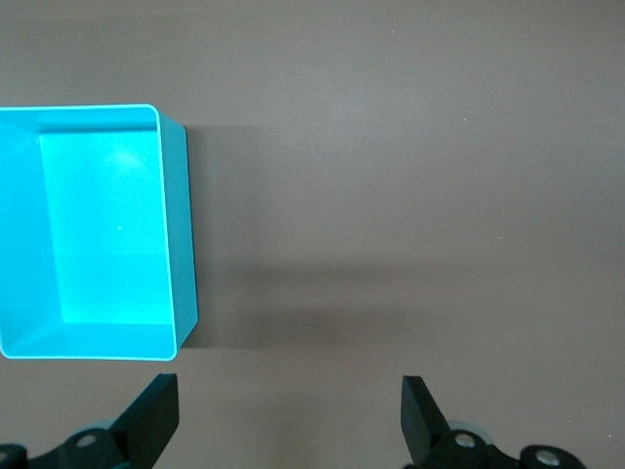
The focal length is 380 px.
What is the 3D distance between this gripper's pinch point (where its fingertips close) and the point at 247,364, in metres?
0.460

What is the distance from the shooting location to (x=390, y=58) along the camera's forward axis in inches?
19.95

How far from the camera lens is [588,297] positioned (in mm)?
545

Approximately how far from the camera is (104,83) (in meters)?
0.533

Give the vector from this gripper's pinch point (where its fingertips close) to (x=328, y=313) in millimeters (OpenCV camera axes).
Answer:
(30, 50, 407)

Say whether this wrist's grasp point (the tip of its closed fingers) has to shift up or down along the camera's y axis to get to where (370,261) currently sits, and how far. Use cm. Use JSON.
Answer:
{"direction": "up", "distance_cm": 2.9}

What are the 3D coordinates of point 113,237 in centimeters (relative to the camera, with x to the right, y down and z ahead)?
(-30.5, -0.1, 57.0)

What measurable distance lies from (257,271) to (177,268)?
120 mm

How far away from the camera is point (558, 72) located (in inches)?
19.61

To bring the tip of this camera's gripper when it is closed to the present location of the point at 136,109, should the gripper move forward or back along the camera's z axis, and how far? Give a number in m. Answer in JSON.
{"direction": "forward", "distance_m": 0.287}

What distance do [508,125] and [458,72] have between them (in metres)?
0.099

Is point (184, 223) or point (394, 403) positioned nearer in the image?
point (184, 223)

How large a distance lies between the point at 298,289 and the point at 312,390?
0.544 feet

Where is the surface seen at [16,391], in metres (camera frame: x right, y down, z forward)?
(-0.498, 0.254, 0.625)

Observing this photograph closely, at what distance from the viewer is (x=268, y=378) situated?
59.5cm

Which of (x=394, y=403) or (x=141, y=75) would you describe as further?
(x=394, y=403)

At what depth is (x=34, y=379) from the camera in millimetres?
619

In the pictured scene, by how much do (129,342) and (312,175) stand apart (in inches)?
13.79

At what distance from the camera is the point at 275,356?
0.588 m

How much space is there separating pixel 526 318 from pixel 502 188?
197 millimetres

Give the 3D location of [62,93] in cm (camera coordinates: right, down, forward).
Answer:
(-36.4, -20.9, 53.9)

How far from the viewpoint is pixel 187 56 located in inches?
20.51

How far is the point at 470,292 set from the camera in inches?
21.81

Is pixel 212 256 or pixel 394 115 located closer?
pixel 394 115

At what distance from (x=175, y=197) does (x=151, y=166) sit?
96mm
